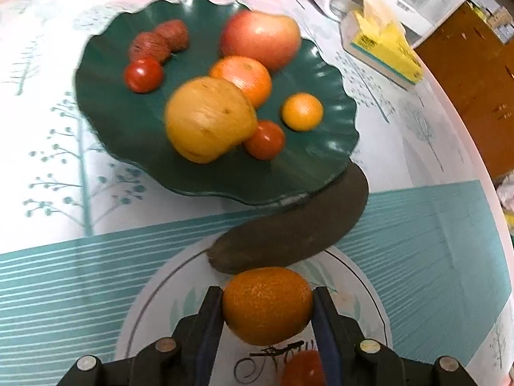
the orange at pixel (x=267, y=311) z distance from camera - 10.1 cm
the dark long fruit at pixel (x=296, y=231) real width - 3.4 cm
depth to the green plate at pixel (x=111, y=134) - 13.5 cm
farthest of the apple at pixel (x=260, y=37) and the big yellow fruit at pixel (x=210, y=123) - the apple
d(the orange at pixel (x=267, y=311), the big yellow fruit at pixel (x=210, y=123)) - 9.9 cm
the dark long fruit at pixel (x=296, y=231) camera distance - 15.5 cm
